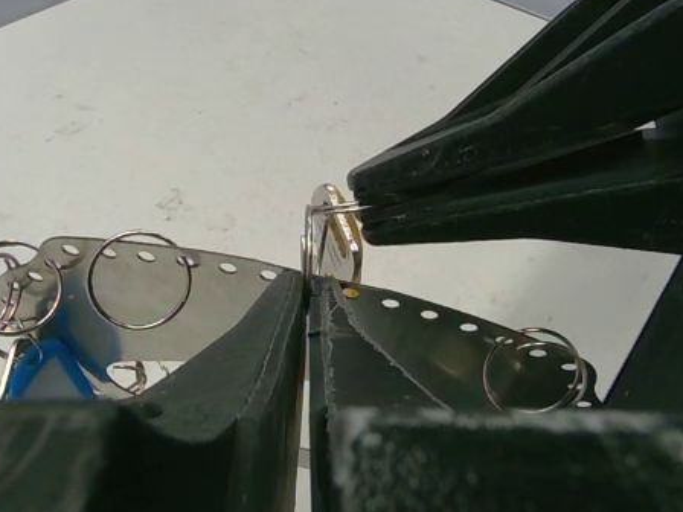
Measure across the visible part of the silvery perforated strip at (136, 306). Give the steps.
True size ≈ 2.8 cm
Edges: (131, 360), (144, 243)
Size in pixels = √((144 - 131)² + (360 - 243)²) = 118 px
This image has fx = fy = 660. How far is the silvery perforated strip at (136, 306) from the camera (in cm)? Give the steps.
Distance from the camera = focal length · true size / size in pixels = 660 · 2.8 / 118 = 15.7 cm
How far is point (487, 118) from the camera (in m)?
0.126
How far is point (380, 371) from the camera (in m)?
0.089
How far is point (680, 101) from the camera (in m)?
0.103
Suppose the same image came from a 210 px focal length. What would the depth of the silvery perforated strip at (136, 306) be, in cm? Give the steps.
Distance from the camera = focal length · true size / size in pixels = 210 · 2.8 / 118 = 5.0 cm
